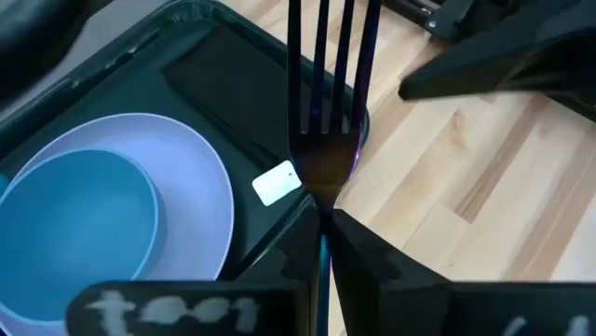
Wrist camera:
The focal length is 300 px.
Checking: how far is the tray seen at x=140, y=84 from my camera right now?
41.1 cm

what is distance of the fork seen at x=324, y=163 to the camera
10.5 cm

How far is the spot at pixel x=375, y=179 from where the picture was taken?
35.6 cm

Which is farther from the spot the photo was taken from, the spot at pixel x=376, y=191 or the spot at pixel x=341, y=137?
the spot at pixel x=376, y=191

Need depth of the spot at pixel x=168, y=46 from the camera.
43.4 cm

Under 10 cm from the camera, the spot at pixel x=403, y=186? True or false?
false

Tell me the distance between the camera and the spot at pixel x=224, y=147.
37.3 cm

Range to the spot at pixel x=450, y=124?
38.1 cm

